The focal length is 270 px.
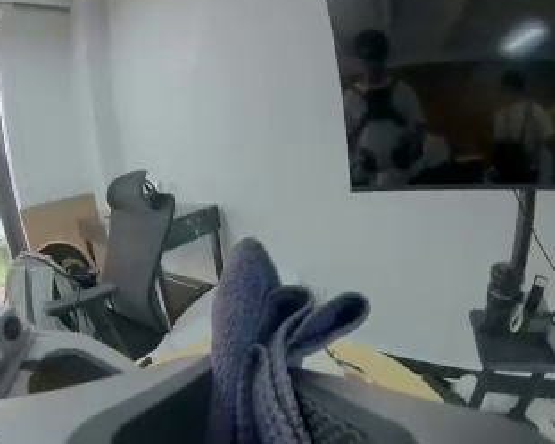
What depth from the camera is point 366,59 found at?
1.827 ft

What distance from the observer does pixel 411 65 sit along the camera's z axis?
52.2cm

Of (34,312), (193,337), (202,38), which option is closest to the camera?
(34,312)

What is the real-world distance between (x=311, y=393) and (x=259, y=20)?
143.5 cm

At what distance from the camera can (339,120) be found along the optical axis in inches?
42.03

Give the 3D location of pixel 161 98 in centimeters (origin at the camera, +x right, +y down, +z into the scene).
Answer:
(-72.7, -79.6, 153.0)

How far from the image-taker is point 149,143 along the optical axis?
169.2 cm

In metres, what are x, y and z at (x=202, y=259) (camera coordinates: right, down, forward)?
(-0.469, 0.237, 1.632)

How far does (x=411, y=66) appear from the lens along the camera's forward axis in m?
0.524

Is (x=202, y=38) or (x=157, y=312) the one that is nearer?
(x=157, y=312)

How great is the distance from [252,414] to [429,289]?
3.884ft

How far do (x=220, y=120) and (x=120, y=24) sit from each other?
52.09 inches

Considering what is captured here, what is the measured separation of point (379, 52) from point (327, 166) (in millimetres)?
623

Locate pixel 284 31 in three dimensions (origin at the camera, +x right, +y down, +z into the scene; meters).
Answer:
(0.048, -0.854, 1.061)

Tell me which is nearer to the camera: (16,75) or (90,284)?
(90,284)

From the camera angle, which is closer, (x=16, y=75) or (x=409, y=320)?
(x=409, y=320)

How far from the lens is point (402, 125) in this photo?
0.573 meters

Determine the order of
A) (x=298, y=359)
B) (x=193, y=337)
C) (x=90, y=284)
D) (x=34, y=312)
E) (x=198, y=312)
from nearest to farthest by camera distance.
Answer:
(x=298, y=359)
(x=34, y=312)
(x=90, y=284)
(x=193, y=337)
(x=198, y=312)

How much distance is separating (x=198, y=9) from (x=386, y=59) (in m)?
1.261

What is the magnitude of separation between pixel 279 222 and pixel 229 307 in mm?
1230

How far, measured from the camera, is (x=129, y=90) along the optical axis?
166.8cm

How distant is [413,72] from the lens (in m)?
0.526

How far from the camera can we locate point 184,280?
167.1 centimetres
